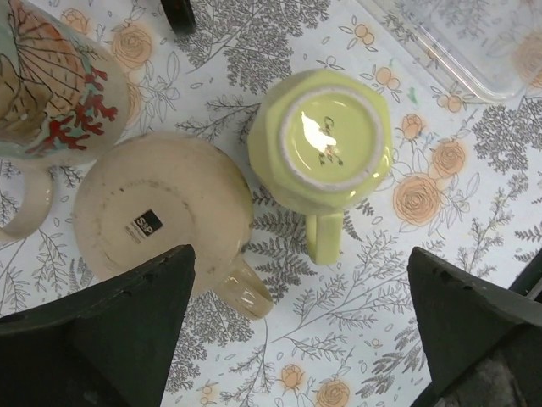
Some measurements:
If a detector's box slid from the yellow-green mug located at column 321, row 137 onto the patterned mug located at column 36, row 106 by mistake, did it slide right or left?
left
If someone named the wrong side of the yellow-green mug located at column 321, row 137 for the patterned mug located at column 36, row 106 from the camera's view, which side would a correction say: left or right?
left
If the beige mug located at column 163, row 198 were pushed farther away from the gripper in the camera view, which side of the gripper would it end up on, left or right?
left
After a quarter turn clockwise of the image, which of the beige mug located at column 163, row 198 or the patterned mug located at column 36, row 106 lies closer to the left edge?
the beige mug
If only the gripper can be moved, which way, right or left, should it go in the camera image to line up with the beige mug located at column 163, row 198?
left
